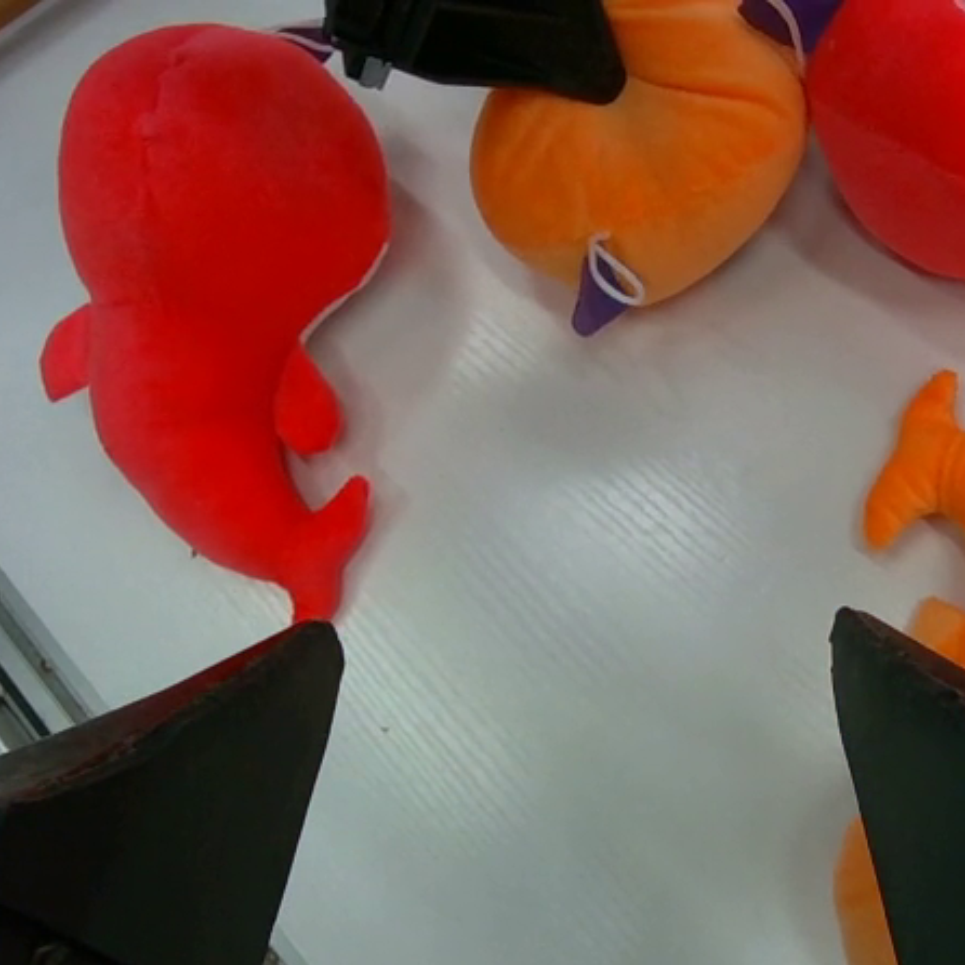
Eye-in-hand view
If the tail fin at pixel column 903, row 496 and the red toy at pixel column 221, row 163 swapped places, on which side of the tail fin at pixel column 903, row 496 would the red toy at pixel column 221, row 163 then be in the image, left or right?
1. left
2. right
2.
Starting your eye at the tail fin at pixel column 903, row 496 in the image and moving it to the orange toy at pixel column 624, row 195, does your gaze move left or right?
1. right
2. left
2.
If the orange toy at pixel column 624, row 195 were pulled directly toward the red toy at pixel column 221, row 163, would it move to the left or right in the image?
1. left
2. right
1.
